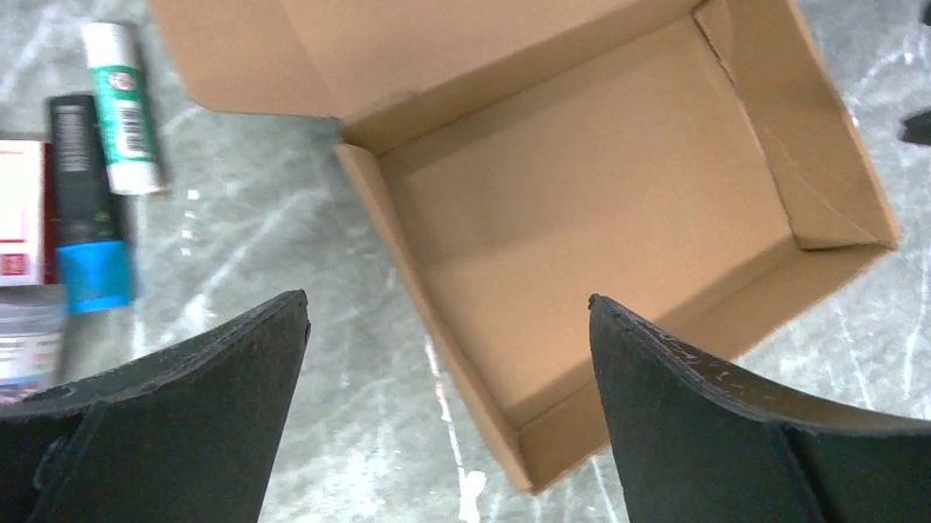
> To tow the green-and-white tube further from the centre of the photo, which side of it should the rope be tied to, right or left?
Left
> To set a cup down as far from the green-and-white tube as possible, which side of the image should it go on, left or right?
Right
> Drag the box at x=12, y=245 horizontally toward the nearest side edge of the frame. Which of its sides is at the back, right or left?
Right
